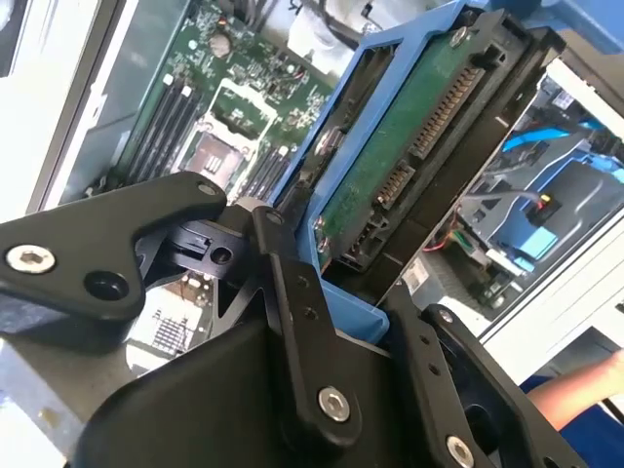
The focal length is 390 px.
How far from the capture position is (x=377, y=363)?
95 mm

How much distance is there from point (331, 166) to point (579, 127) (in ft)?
0.843

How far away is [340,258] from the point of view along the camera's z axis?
118mm

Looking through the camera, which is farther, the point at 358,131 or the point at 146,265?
the point at 358,131

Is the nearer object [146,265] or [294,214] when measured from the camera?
[146,265]

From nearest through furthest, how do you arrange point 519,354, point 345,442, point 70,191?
1. point 345,442
2. point 70,191
3. point 519,354

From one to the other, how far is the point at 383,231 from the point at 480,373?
0.151ft

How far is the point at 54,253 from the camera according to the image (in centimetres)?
6.8

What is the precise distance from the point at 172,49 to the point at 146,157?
12.2cm

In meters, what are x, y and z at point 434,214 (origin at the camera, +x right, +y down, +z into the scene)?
(0.036, -0.005, 0.111)

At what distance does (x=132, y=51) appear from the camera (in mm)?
301

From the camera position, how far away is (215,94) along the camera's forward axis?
414mm

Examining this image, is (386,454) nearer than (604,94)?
Yes

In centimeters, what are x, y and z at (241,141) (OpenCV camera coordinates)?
(-7.8, -10.2, 43.5)

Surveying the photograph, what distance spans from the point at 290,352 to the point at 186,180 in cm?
5.9

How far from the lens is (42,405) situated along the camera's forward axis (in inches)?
2.34

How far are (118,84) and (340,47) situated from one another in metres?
0.188

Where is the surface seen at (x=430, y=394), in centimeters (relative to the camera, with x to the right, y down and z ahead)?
(2.5, 3.4, 8.0)

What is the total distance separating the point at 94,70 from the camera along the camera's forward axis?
27.0 cm

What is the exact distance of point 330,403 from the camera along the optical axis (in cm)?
6.5

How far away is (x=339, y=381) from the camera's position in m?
0.070

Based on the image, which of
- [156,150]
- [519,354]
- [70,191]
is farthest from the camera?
[156,150]

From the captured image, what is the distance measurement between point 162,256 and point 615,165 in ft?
1.218
